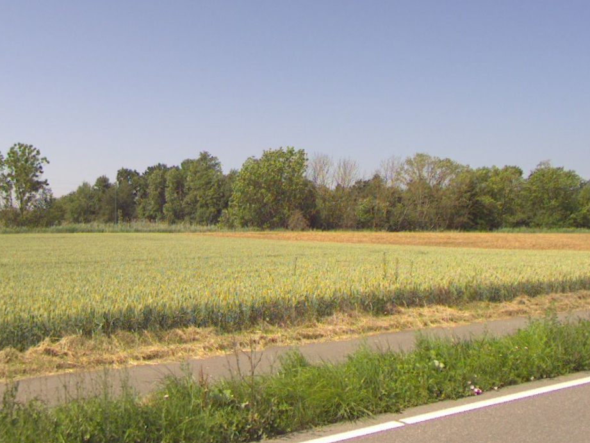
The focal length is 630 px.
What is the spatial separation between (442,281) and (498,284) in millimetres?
1993

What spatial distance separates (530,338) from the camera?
772 cm

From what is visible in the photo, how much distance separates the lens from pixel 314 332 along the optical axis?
10340 millimetres

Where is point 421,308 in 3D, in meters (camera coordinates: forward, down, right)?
(13.01, 1.61, 2.37)

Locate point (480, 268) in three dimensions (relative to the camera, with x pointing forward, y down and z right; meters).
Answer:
(17.22, 1.14, 4.55)

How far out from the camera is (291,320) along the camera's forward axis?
11.4 meters

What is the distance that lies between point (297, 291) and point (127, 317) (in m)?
3.61

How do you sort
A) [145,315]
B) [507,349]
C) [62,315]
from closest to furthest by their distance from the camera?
[507,349] < [62,315] < [145,315]

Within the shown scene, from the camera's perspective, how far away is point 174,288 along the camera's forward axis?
36.8 feet

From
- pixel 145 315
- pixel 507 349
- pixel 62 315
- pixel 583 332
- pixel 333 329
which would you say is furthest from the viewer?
pixel 333 329

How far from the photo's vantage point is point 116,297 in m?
10.1

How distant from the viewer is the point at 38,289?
11397 millimetres

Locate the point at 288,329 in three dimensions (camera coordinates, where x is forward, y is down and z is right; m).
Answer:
(10.15, 1.64, -0.14)

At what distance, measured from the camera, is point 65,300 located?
31.4ft

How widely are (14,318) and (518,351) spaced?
6516mm

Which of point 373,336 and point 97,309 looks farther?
point 373,336

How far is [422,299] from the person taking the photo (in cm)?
1407

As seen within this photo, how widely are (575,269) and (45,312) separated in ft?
48.0

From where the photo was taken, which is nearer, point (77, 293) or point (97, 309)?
point (97, 309)

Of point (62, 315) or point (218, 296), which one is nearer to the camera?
point (62, 315)

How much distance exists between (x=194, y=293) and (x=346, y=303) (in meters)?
3.24

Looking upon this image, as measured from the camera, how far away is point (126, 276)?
15189 millimetres

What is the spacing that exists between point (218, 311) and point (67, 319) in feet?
9.08
